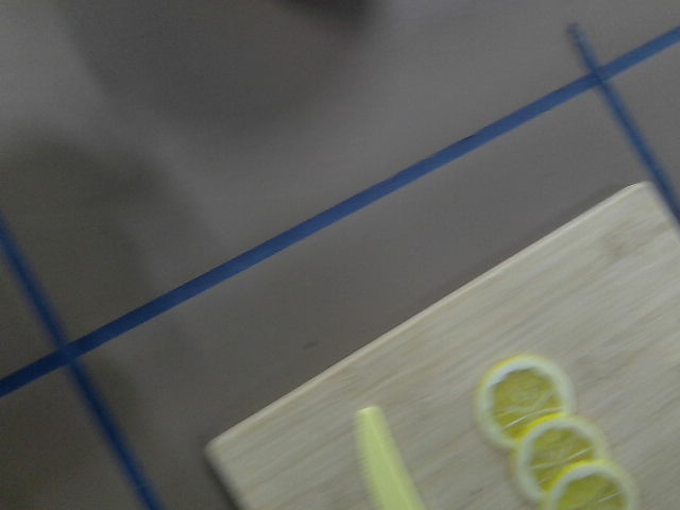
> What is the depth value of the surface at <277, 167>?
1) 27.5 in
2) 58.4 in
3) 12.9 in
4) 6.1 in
3
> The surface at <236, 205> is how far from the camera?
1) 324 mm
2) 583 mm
1
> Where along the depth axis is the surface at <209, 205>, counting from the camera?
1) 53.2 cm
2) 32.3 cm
2
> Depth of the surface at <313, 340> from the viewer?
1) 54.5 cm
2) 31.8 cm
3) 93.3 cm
2
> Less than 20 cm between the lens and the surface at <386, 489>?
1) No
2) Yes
1
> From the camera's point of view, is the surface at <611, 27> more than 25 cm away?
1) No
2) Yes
2
